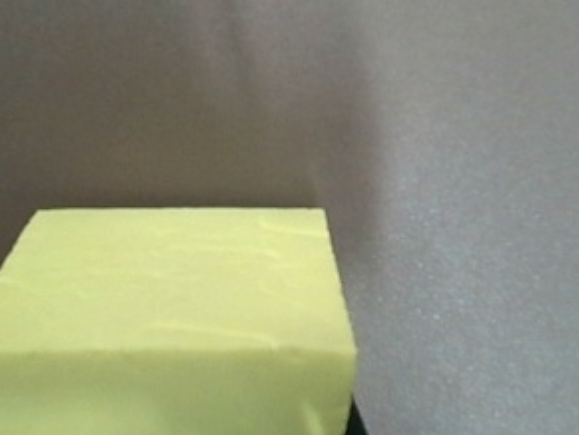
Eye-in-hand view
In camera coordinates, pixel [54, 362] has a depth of 115 mm.
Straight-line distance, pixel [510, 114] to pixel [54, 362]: 111 mm.
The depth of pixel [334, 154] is 174 mm.
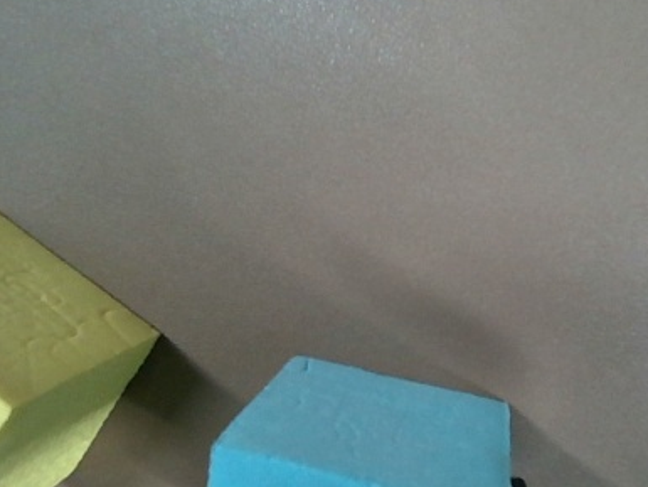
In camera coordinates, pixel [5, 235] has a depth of 195 mm.
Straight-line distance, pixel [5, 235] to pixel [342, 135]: 101 mm.
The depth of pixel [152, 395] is 199 mm.
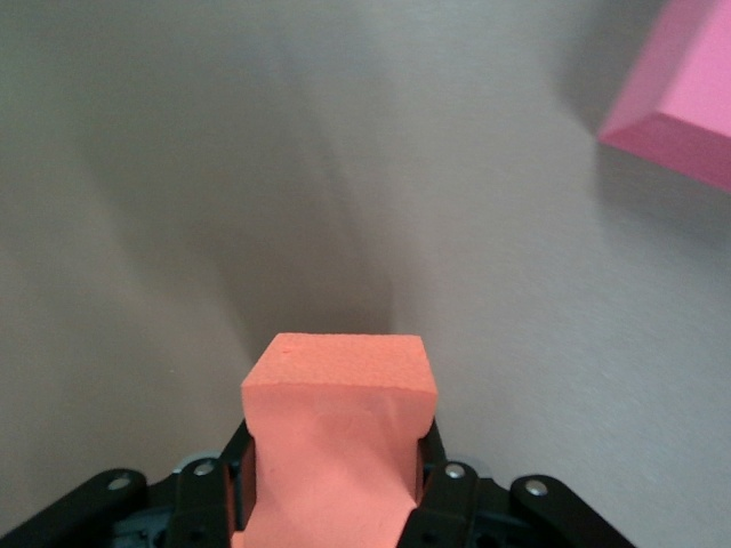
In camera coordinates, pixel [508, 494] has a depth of 112 mm.
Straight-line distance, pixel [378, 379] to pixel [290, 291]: 102 mm.
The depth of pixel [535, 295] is 203 mm.
